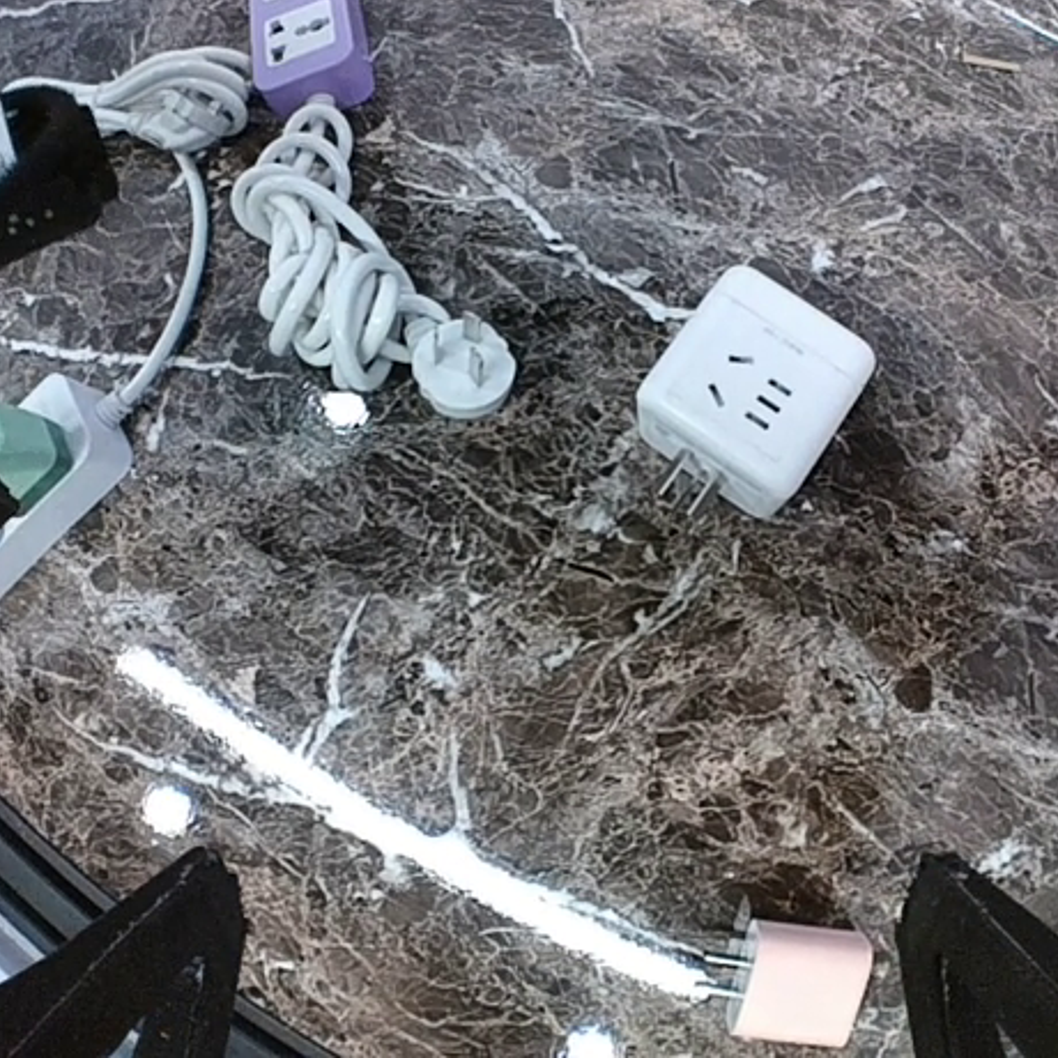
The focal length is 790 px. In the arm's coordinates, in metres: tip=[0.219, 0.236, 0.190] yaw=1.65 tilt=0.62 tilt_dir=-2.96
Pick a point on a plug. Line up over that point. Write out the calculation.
Plug: pixel (760, 378)
Where the gripper would land: (616, 742)
Error right in the picture ≈ 0.047 m
Error up in the picture ≈ 0.112 m
Picture right, in the arm's axes = (cos(yaw), sin(yaw)) = (cos(1.65), sin(1.65)) = (-0.079, 0.997)
Picture up, in the arm's axes = (-sin(yaw), cos(yaw)) = (-0.997, -0.079)
Move = error right × picture right + error up × picture up = 0.047 × (-0.079, 0.997) + 0.112 × (-0.997, -0.079) = (-0.115, 0.038) m
New position = tip + move = (0.219, 0.236) + (-0.115, 0.038) = (0.104, 0.274) m
Length of the move = √((-0.115)² + 0.038²) = 0.121 m
Lined up to begin with (within 0.02 m)? 0.121 ≥ 0.02, so no
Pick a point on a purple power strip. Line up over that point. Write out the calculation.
Purple power strip: pixel (309, 40)
Where the gripper would land: (616, 742)
Error right in the picture ≈ -0.129 m
Error up in the picture ≈ 0.295 m
Picture right, in the arm's axes = (cos(yaw), sin(yaw)) = (cos(1.65), sin(1.65)) = (-0.079, 0.997)
Picture up, in the arm's axes = (-sin(yaw), cos(yaw)) = (-0.997, -0.079)
Move = error right × picture right + error up × picture up = -0.129 × (-0.079, 0.997) + 0.295 × (-0.997, -0.079) = (-0.284, -0.152) m
New position = tip + move = (0.219, 0.236) + (-0.284, -0.152) = (-0.065, 0.084) m
Length of the move = √((-0.284)² + (-0.152)²) = 0.322 m
Lined up to begin with (within 0.02 m)? 0.322 ≥ 0.02, so no
